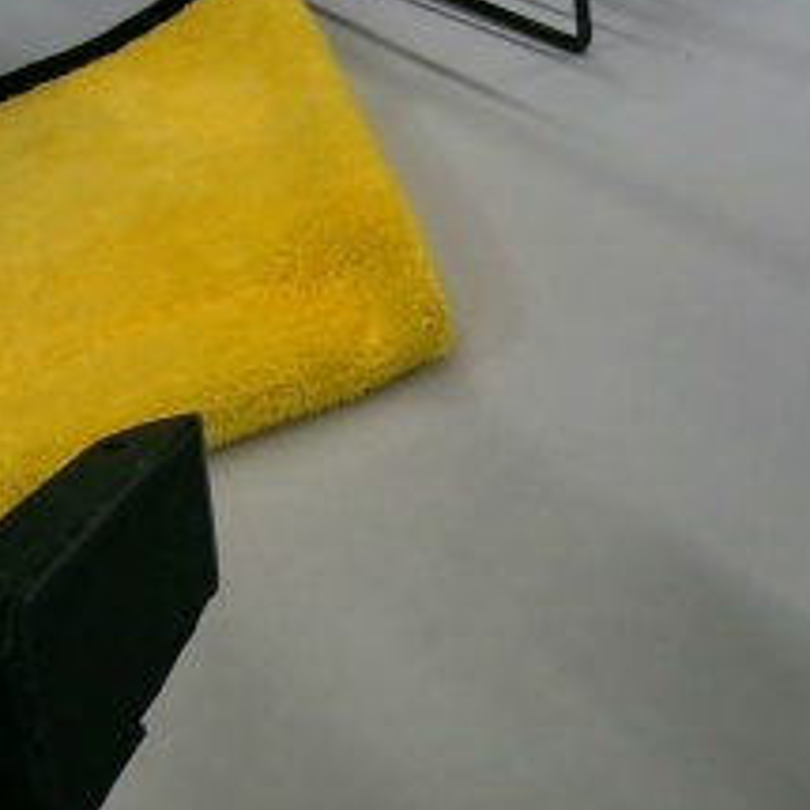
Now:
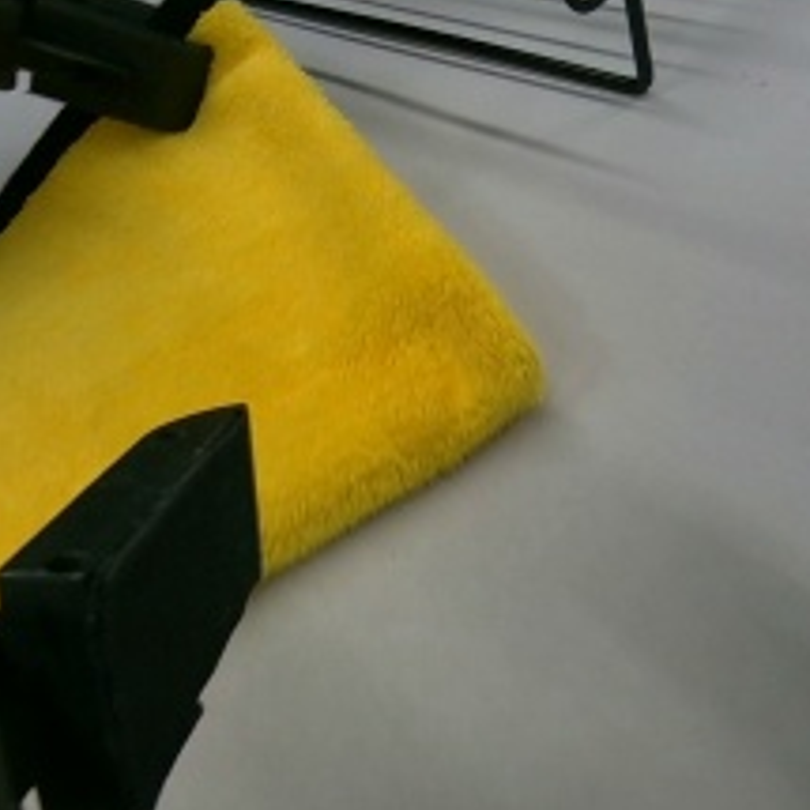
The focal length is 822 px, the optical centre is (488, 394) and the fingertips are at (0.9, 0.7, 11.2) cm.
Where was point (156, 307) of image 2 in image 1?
[113, 197]
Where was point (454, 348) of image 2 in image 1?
[375, 289]
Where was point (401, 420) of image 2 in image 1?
[312, 345]
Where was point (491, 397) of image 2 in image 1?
[395, 341]
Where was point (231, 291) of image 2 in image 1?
[183, 191]
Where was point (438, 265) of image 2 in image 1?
[378, 208]
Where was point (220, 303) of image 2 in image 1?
[170, 200]
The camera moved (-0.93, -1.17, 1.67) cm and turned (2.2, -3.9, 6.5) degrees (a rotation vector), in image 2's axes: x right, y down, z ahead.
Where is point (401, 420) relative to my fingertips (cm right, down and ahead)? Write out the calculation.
Match in image 1: (312, 345)
Lens distortion: small
Without the rotation = (312, 345) rotated by (-2.2, 3.9, -6.5) degrees = (367, 394)
Shift in x = 367 - 401 = -34 px
Pixels from centre = 367 - 488 = -121 px
Depth = (focal length * move right - pixels from centre * move ahead) / shift = (822 * (-0.93) - (-121) * 1.67) / (-34) = (-764.46 - (-202.07)) / (-34) = -562.39 / (-34) = 16.5 cm
Right of the camera = (x - centre x) * depth / focal length = (401 - 488) * 16.5 / 822 = -1.7 cm
Down from the camera = (y - centre y) * depth / focal length = (420 - 394) * 16.5 / 822 = 0.5 cm
Offset = (right, down, depth) - fingertips = (-1.7, 0.5, 16.5) - (0.9, 0.7, 11.2) = (-2.6, -0.2, 5.3) cm
Between the fingers? no
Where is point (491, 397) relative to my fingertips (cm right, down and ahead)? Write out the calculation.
Match in image 1: (395, 341)
Lens distortion: small
Without the rotation = (395, 341) rotated by (-2.2, 3.9, -6.5) degrees = (448, 380)
Shift in x = 448 - 491 = -43 px
Pixels from centre = 448 - 488 = -40 px
Depth = (focal length * move right - pixels from centre * move ahead) / shift = (822 * (-0.93) - (-40) * 1.67) / (-43) = (-764.46 - (-66.8)) / (-43) = -697.66 / (-43) = 16.2 cm
Right of the camera = (x - centre x) * depth / focal length = (491 - 488) * 16.2 / 822 = 0.1 cm
Down from the camera = (y - centre y) * depth / focal length = (397 - 394) * 16.2 / 822 = 0.1 cm
Offset = (right, down, depth) - fingertips = (0.1, 0.1, 16.2) - (0.9, 0.7, 11.2) = (-0.8, -0.6, 5.0) cm
Between the fingers? no
